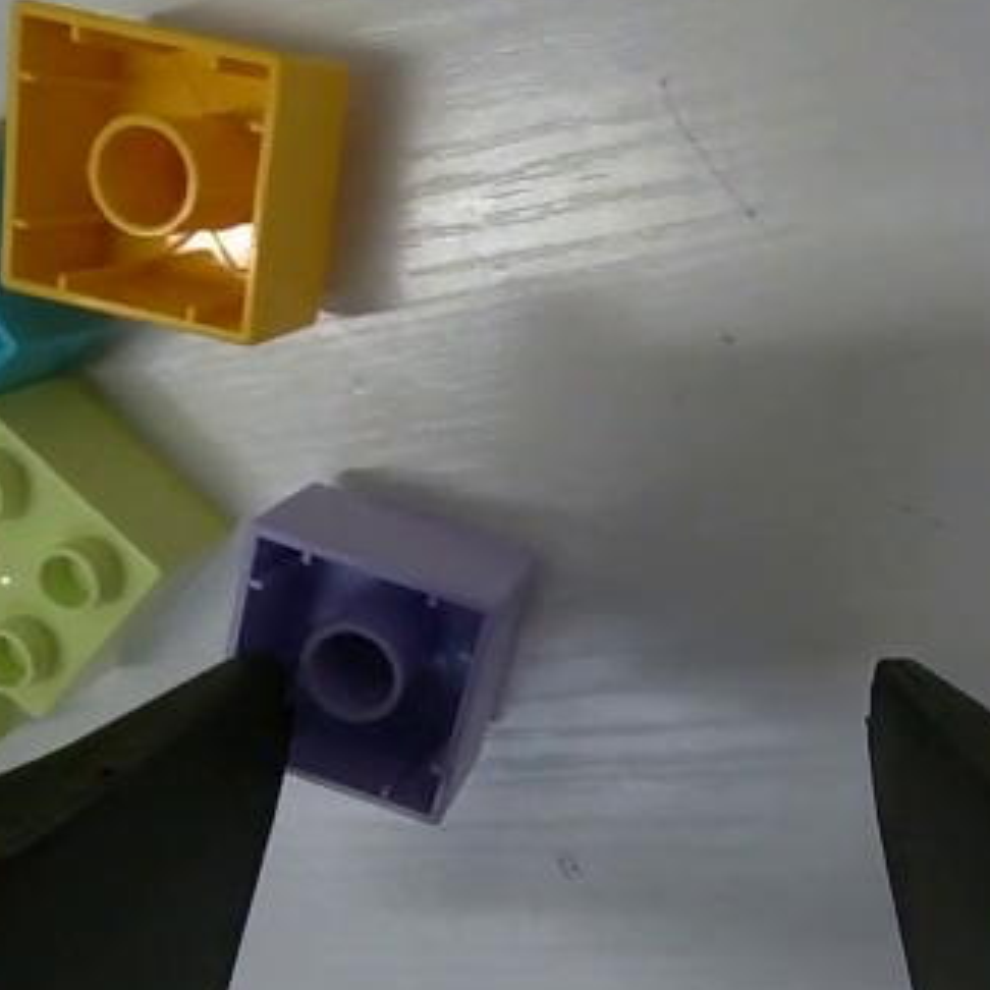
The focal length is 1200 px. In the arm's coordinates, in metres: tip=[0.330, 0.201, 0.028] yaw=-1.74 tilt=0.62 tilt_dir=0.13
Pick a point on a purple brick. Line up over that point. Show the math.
Purple brick: pixel (380, 649)
Where the gripper would land: (598, 645)
Gap right in the image ≈ -0.024 m
Gap up in the image ≈ 0.004 m
Image right, in the arm's axes = (cos(yaw), sin(yaw)) = (cos(-1.74), sin(-1.74)) = (-0.168, -0.986)
Image up, in the arm's axes = (-sin(yaw), cos(yaw)) = (0.986, -0.168)
Move = gap right × image right + gap up × image up = -0.024 × (-0.168, -0.986) + 0.004 × (0.986, -0.168) = (0.008, 0.023) m
Goal = tip + move = (0.330, 0.201) + (0.008, 0.023) = (0.338, 0.224) m
Length of the move = √(0.008² + 0.023²) = 0.024 m
Already lined up (within 0.02 m)? 0.024 ≥ 0.02, so no
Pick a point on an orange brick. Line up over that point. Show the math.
Orange brick: pixel (175, 169)
Where the gripper would land: (598, 645)
Gap right in the image ≈ -0.045 m
Gap up in the image ≈ 0.061 m
Image right, in the arm's axes = (cos(yaw), sin(yaw)) = (cos(-1.74), sin(-1.74)) = (-0.168, -0.986)
Image up, in the arm's axes = (-sin(yaw), cos(yaw)) = (0.986, -0.168)
Move = gap right × image right + gap up × image up = -0.045 × (-0.168, -0.986) + 0.061 × (0.986, -0.168) = (0.068, 0.034) m
Goal = tip + move = (0.330, 0.201) + (0.068, 0.034) = (0.398, 0.235) m
Length of the move = √(0.068² + 0.034²) = 0.076 m
Already lined up (within 0.02 m)? 0.076 ≥ 0.02, so no
